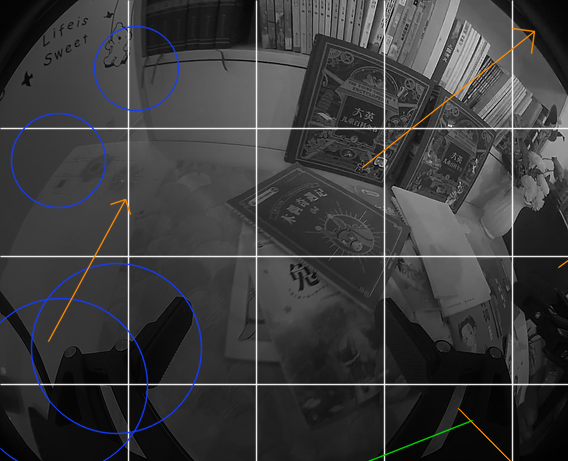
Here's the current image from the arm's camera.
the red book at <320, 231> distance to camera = 10.7 in
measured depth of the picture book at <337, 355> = 7.7 in
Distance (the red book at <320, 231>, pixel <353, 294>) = 3.6 in
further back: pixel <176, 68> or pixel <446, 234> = Pixel <446, 234>
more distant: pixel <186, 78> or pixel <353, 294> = Pixel <186, 78>
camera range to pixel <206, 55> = 9.7 in
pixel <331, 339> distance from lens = 8.1 in
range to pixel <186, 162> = 13.1 in
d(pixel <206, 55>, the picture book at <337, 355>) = 17.9 in
